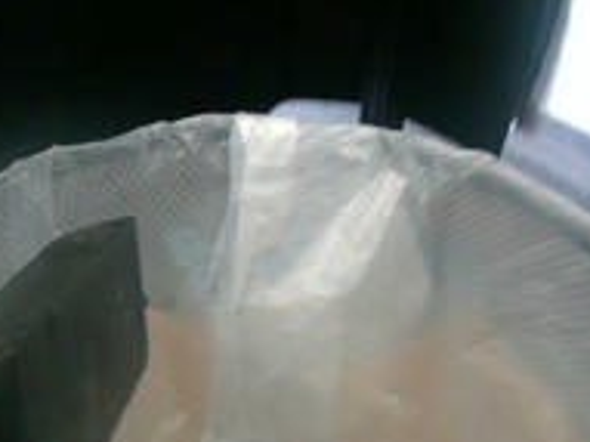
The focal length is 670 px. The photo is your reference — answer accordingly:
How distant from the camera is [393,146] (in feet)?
0.78

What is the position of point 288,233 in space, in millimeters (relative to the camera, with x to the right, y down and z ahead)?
(-2, 4, 236)

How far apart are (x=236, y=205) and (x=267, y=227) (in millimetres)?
13

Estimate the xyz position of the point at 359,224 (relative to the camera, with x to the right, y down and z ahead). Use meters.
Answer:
(0.023, 0.001, 0.233)

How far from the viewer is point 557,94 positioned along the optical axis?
1.81 m

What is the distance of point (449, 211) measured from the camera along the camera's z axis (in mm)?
228

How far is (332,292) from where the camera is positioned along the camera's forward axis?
231 mm

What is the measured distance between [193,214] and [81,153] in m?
0.04

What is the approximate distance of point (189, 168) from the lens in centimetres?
23.7

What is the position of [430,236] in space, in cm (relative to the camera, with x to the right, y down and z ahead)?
(4.7, 0.5, 23.0)

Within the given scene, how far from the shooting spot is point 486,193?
22.3 cm

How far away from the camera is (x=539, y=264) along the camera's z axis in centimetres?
21.6

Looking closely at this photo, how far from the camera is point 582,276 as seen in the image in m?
0.21

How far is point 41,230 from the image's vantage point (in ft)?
0.72

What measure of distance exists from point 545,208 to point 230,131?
0.11m
